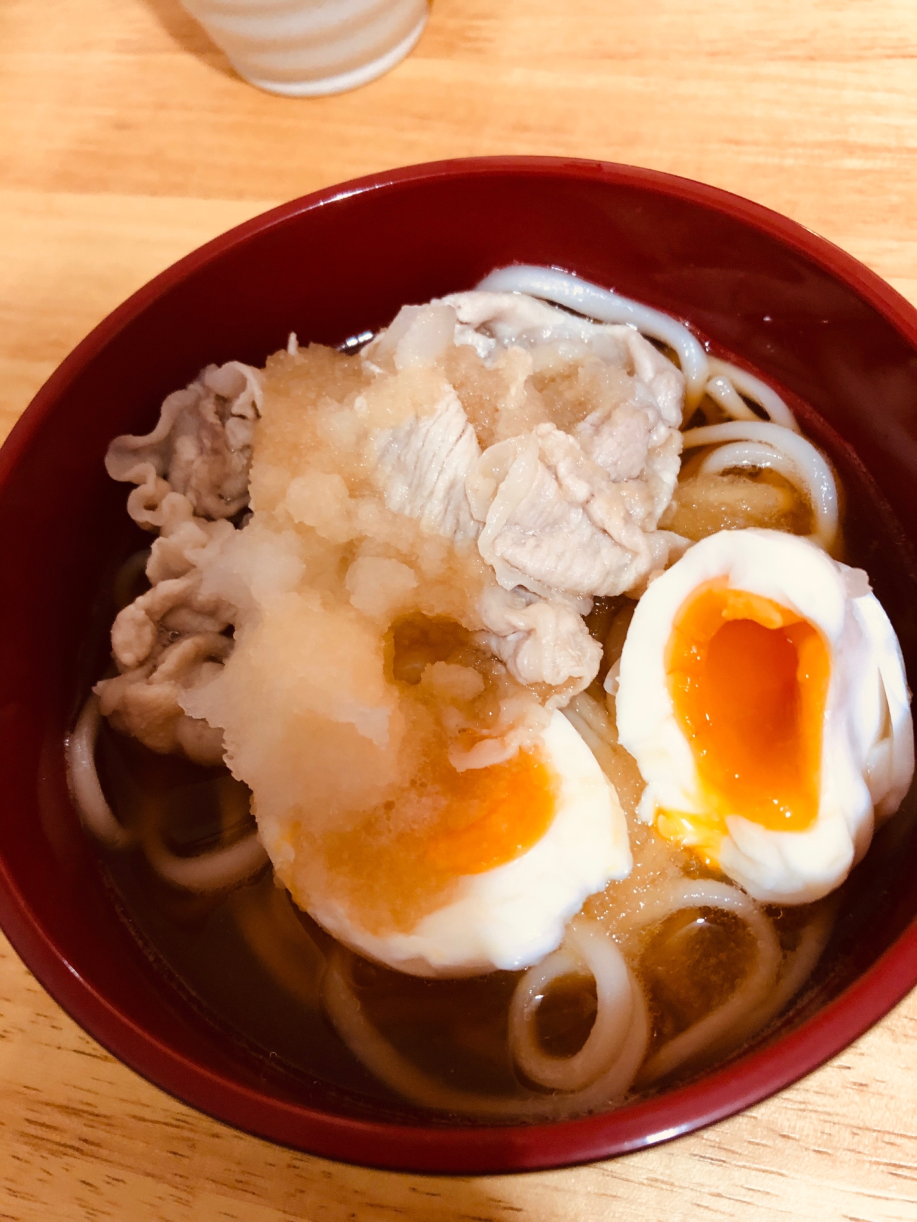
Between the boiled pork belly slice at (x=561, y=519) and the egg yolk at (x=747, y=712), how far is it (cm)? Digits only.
4

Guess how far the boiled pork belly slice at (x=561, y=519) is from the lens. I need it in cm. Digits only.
19

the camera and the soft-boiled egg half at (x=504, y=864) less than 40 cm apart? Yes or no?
yes

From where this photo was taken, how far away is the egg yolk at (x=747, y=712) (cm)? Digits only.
18

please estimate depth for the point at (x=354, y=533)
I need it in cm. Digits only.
19

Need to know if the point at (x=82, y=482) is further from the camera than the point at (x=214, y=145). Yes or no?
no

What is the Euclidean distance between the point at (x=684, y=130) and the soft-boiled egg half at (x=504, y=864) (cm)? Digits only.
15

